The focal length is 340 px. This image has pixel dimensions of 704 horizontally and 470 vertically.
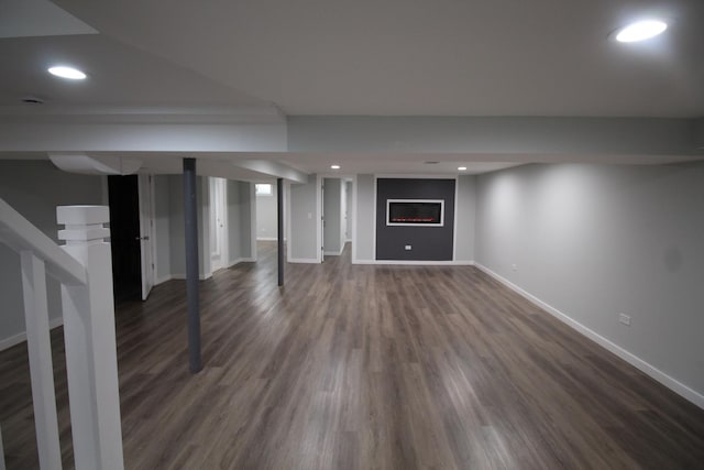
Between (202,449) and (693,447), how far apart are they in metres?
3.16

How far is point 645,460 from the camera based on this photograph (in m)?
2.09

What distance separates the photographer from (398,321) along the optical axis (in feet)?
14.5

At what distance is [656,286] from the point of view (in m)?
3.05

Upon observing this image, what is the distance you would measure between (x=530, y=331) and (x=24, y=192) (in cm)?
592

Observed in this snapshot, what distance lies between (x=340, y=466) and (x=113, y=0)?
2415 mm

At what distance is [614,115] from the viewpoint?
2297 millimetres

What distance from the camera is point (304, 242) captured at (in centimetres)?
827

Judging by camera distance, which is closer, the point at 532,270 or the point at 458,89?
the point at 458,89

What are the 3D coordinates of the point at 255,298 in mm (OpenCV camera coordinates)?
(-1515, 1004, 5328)

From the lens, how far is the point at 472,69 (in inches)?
61.2

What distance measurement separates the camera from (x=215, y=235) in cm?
889

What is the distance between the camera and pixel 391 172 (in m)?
7.61

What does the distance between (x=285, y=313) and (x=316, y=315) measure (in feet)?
1.44

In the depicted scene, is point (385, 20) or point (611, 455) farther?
point (611, 455)

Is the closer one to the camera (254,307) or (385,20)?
(385,20)

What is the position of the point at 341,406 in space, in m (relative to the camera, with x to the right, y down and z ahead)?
(-0.08, 1.31, 2.59)

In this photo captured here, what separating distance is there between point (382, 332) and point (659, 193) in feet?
9.86

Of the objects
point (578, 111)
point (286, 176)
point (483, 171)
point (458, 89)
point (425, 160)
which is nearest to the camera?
point (458, 89)

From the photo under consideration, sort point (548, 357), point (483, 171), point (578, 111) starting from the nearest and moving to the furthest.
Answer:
point (578, 111), point (548, 357), point (483, 171)

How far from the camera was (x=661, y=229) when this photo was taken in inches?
118

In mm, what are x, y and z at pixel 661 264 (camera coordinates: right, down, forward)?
(2736, 262, 2992)

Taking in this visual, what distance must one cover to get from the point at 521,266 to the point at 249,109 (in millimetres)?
5004
